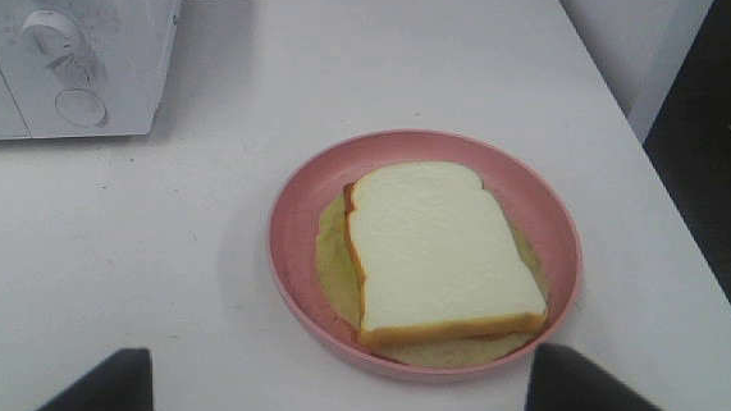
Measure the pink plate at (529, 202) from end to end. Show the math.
Real span ≈ 19.8 cm
Edge pixels: (270, 256), (580, 256)
Span in the image = 580 − 270 = 310 px
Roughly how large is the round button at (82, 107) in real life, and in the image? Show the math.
Real span ≈ 3.6 cm
Edge pixels: (56, 107), (105, 107)
Span in the image = 105 − 56 = 49 px
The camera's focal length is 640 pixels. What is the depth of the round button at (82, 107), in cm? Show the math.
Depth = focal length × real span ÷ span in the image = 640 × 3.6 ÷ 49 = 47.0 cm
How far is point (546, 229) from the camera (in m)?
0.443
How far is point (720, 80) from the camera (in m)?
1.640
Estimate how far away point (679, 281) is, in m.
0.431
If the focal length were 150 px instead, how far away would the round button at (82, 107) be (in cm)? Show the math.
Depth = focal length × real span ÷ span in the image = 150 × 3.6 ÷ 49 = 11.0 cm
